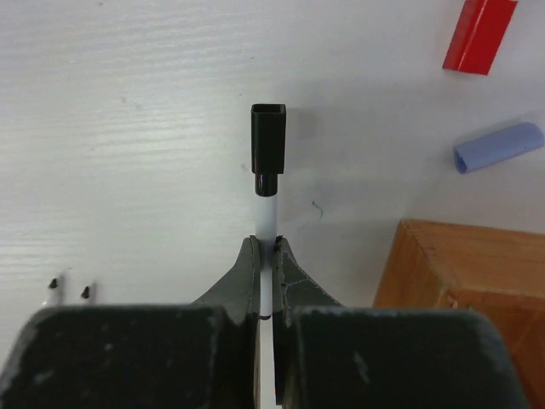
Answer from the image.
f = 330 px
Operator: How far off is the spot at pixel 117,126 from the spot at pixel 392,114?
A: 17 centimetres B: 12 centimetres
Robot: B
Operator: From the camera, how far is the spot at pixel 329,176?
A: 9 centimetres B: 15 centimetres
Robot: B
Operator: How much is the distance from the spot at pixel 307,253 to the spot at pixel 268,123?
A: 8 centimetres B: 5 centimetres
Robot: A
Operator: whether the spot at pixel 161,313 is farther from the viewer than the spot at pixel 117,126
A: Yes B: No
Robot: B
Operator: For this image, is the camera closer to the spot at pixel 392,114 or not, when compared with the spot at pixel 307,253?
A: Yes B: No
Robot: A
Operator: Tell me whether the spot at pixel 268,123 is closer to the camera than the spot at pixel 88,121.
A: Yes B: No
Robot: A
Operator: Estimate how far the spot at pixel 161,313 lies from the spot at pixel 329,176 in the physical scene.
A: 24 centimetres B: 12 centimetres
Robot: B
